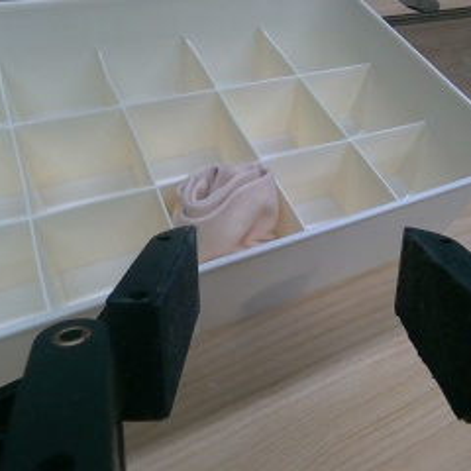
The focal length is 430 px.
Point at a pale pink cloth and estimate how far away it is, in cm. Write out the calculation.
Location: (228, 201)
Edges: (175, 223), (275, 192)
Span in pixels = sqrt((275 - 175)**2 + (223 - 192)**2) = 105 px
Real span ~ 5.0 cm
Depth = focal length * real span / span in pixels = 430 * 5.0 / 105 = 20.5 cm
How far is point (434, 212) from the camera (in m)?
0.214
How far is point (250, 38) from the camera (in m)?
0.310
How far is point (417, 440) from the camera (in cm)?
20.3
